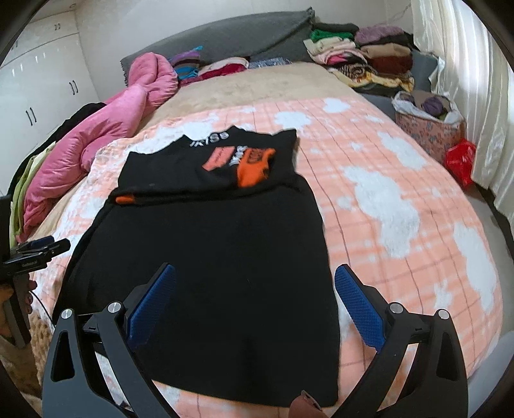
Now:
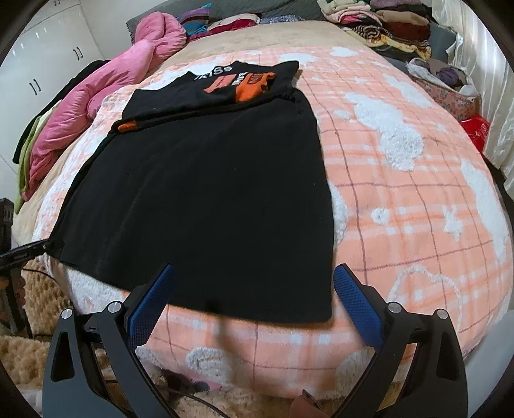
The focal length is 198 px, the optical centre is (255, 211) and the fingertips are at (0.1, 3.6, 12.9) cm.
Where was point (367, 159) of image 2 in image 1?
[368, 257]
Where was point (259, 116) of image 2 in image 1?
[265, 210]
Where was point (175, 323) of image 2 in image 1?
[206, 408]
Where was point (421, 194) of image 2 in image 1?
[415, 280]
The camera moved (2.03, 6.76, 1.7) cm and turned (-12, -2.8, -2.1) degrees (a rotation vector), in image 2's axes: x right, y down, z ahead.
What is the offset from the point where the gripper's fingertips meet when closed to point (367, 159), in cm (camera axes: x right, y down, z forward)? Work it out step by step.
Match in image 1: (368, 257)
Lens distortion: too large to triangulate
Depth: about 17.1 cm
Right of the camera: about 11.2 cm
Down from the camera: about -5.1 cm
From the fingertips = (right, down, depth) - fingertips = (11.2, -5.1, 17.1) - (0.1, 3.6, 12.9) = (11.1, -8.7, 4.2) cm
Between the fingers? no
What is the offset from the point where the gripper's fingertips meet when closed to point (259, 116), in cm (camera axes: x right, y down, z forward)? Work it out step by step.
Match in image 1: (265, 210)
Lens distortion: too large to triangulate
Depth: about 22.6 cm
Right of the camera: about 0.5 cm
Down from the camera: about -11.8 cm
From the fingertips = (right, down, depth) - fingertips = (0.5, -11.8, 22.6) - (0.1, 3.6, 12.9) = (0.4, -15.4, 9.7) cm
Between the fingers? no
